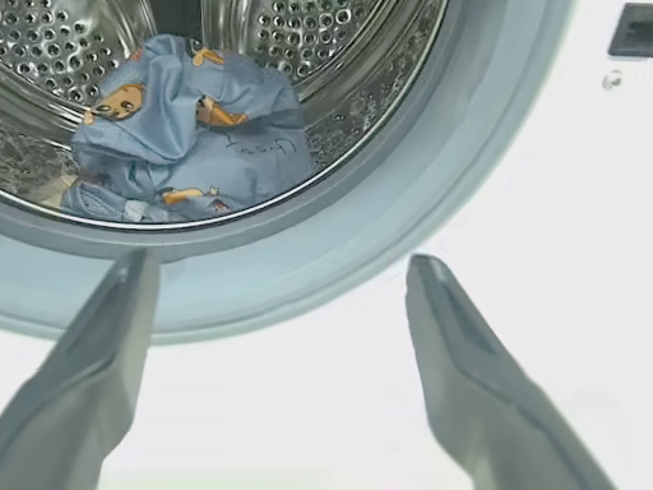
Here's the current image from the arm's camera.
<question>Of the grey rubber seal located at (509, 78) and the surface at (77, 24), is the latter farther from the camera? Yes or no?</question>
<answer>Yes.</answer>
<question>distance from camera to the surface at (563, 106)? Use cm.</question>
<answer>Its depth is about 26.8 centimetres.</answer>
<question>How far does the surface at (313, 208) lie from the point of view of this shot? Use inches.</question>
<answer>It's roughly 13.0 inches from the lens.</answer>
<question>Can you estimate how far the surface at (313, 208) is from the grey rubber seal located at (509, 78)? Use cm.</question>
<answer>approx 12.3 centimetres</answer>
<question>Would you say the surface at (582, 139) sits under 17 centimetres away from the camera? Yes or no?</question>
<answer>No.</answer>
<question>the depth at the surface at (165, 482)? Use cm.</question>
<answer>The depth is 37.3 centimetres.</answer>
